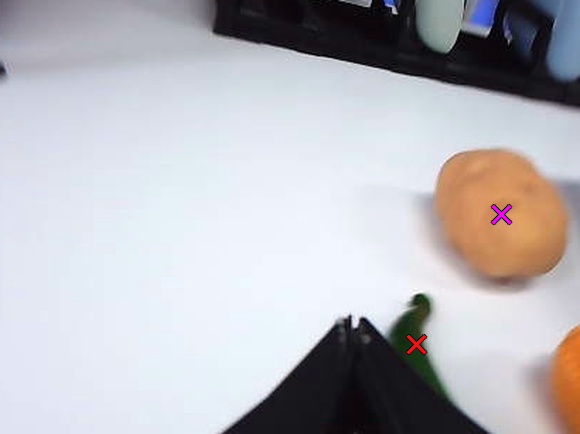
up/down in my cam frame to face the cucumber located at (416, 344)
down
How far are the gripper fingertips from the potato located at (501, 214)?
206 millimetres
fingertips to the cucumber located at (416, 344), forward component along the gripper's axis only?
128 millimetres
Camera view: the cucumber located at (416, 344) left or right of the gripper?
right
